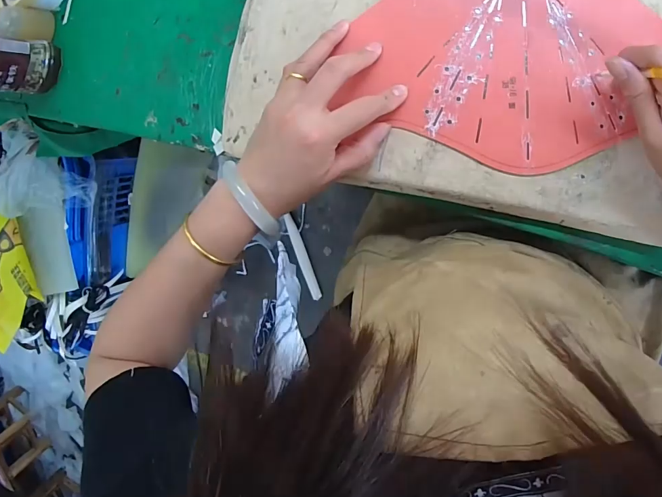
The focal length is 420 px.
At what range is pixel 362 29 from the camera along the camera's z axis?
0.909 feet

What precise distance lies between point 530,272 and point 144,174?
872 mm

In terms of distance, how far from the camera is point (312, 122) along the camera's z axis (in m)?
0.253

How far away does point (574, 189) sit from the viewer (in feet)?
0.856

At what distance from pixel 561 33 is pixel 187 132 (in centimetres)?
32.6

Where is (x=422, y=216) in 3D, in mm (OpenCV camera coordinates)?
(97, -34, 436)

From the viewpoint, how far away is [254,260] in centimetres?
111.9

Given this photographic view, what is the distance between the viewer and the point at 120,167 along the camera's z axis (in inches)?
32.58

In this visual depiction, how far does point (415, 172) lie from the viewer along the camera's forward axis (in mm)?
292

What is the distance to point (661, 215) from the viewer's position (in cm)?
24.3

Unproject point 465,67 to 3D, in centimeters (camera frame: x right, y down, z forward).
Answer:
(8.9, -13.0, 26.4)

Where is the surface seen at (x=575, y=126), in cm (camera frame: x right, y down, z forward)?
(16.8, -8.9, 24.8)

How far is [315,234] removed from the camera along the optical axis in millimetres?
1079

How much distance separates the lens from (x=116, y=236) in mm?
911
